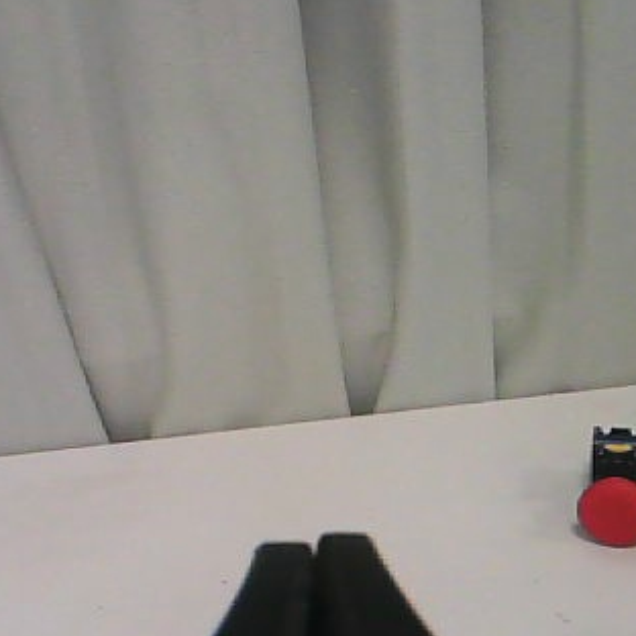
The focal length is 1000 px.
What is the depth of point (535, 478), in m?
0.60
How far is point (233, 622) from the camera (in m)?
0.09
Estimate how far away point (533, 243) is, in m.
0.66
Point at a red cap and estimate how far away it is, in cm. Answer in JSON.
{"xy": [616, 510], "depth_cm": 51.2}
